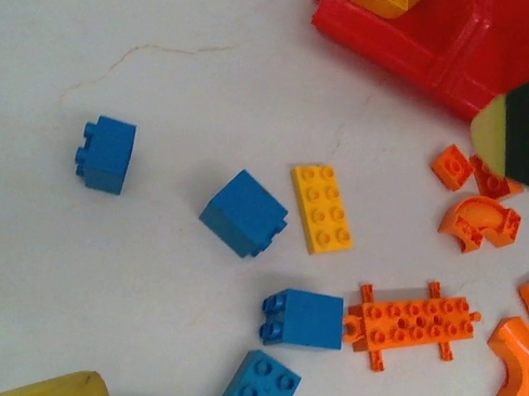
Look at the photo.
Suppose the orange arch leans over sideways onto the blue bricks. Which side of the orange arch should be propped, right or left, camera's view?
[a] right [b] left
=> b
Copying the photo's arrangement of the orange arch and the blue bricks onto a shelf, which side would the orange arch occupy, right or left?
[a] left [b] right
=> b
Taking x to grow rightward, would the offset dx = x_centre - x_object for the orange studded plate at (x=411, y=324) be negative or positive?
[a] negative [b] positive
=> a
